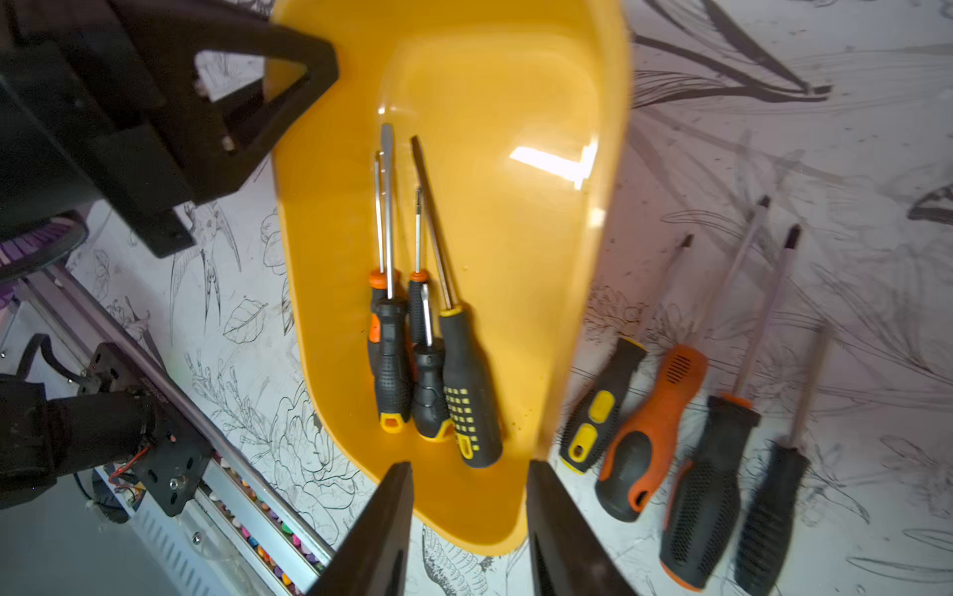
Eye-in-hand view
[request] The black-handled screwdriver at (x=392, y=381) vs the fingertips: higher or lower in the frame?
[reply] higher
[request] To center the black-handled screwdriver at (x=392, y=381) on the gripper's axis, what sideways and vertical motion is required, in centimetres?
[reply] 5.1 centimetres left, 5.7 centimetres down
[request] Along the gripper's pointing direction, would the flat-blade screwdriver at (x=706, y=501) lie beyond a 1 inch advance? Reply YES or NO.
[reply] YES
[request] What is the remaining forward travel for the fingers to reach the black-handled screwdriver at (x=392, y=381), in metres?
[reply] 0.107 metres
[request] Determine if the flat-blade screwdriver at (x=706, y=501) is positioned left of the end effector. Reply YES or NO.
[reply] NO
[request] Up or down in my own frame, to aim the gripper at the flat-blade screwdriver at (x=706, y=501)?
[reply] down
